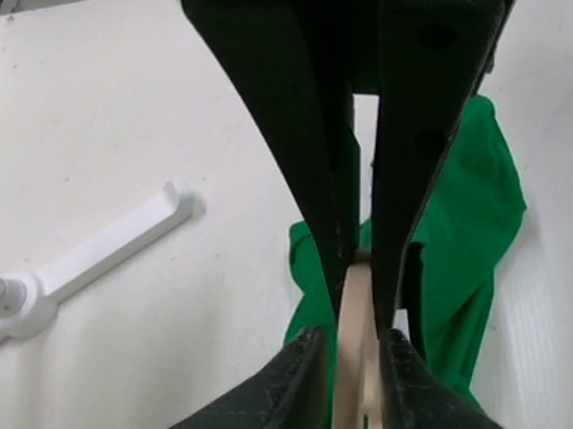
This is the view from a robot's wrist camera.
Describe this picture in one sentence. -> Black gripper fingers are around a narrow beige object, with green fabric behind them and a white bar-like fixture to the left against a pale surface.
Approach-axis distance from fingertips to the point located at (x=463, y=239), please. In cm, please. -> ~21.7 centimeters.
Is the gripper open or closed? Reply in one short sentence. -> The gripper looks mostly closed.
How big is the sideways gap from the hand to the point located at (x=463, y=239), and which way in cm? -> 7.7 centimeters right.
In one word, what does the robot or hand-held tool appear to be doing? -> Grasping
